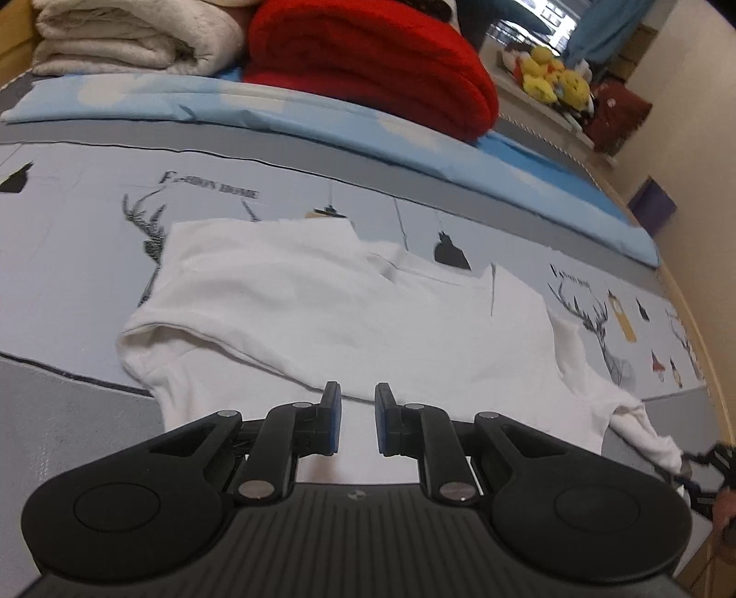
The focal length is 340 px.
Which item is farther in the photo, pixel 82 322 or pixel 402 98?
pixel 402 98

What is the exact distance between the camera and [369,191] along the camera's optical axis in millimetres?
461

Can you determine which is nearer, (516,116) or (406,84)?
(406,84)

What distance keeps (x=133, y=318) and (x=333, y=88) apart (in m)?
0.587

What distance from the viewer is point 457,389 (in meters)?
0.299

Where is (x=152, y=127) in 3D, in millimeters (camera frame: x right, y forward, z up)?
(-311, 392, 271)

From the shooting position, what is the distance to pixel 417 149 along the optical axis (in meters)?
0.566

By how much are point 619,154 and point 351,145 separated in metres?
1.474

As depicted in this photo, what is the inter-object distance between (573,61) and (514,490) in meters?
2.093

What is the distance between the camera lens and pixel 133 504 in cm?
4.6

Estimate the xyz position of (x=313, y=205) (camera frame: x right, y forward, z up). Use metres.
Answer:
(-0.057, 0.401, 0.124)

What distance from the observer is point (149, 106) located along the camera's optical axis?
397mm

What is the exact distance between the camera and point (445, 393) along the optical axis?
29.1 cm

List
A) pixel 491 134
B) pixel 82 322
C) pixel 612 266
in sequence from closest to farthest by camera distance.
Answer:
pixel 82 322
pixel 612 266
pixel 491 134

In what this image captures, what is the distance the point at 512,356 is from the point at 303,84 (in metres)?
0.606

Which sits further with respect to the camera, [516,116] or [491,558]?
[516,116]

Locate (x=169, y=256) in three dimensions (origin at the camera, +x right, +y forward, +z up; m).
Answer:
(-0.171, 0.270, 0.046)

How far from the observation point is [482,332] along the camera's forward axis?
37.7 centimetres

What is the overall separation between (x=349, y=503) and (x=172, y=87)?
647mm

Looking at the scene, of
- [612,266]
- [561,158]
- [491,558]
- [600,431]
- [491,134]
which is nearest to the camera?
[491,558]

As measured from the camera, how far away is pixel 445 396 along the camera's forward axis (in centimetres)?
29.0

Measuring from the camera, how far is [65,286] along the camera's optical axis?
0.227 meters

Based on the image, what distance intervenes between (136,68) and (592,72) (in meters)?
2.054
